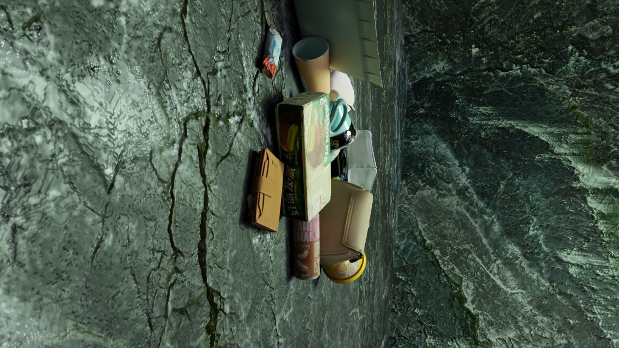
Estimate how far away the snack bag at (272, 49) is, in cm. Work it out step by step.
Endpoints: (274, 24), (266, 74)
Actual size ~ 9.1 cm
Apparent size = sqrt((274 - 266)**2 + (74 - 24)**2) = 51 px
Focal length ~ 440 px
Depth = focal length * actual size / apparent size = 440 * 9.1 / 51 = 78.5 cm
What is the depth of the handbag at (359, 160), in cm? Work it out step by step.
Endpoints: (362, 130), (366, 190)
Actual size ~ 18.0 cm
Apparent size = sqrt((366 - 362)**2 + (190 - 130)**2) = 60 px
Depth = focal length * actual size / apparent size = 440 * 18.0 / 60 = 132.0 cm
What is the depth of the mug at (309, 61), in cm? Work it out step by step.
Endpoints: (310, 37), (312, 91)
Actual size ~ 12.1 cm
Apparent size = sqrt((312 - 310)**2 + (91 - 37)**2) = 54 px
Depth = focal length * actual size / apparent size = 440 * 12.1 / 54 = 98.6 cm
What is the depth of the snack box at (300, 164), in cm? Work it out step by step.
Endpoints: (301, 92), (305, 220)
Actual size ~ 25.6 cm
Apparent size = sqrt((305 - 301)**2 + (220 - 92)**2) = 128 px
Depth = focal length * actual size / apparent size = 440 * 25.6 / 128 = 88.0 cm
